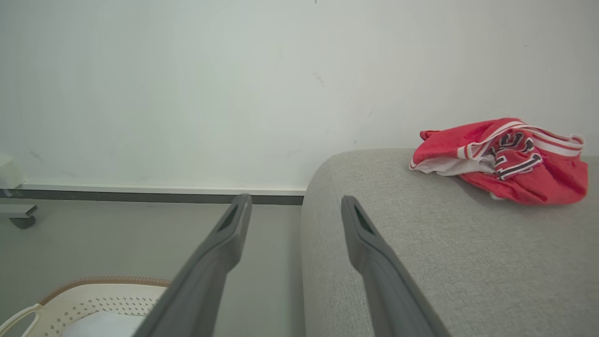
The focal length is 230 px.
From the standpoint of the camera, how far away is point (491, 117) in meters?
0.661

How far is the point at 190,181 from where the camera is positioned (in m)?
0.770

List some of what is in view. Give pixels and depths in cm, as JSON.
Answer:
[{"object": "red jersey", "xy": [505, 159], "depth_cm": 25.7}]

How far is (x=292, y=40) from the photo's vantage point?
0.547 meters

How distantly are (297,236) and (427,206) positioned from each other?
0.479 meters

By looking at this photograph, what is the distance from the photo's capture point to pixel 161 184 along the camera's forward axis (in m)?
0.773

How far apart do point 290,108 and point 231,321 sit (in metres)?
0.557

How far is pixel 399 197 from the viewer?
1.020 ft

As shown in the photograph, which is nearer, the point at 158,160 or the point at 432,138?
the point at 432,138

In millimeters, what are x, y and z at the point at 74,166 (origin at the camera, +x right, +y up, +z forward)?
(-744, 68, 721)

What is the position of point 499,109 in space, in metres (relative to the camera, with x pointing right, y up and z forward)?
(0.596, 0.231, 0.647)

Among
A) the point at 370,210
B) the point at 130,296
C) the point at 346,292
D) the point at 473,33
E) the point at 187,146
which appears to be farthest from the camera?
the point at 187,146

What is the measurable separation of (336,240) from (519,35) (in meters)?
0.727

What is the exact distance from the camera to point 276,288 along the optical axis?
1.878ft

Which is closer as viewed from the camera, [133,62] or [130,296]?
[130,296]

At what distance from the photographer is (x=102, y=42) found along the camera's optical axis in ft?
1.745

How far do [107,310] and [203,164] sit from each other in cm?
44.6

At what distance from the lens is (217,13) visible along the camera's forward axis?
0.512 metres
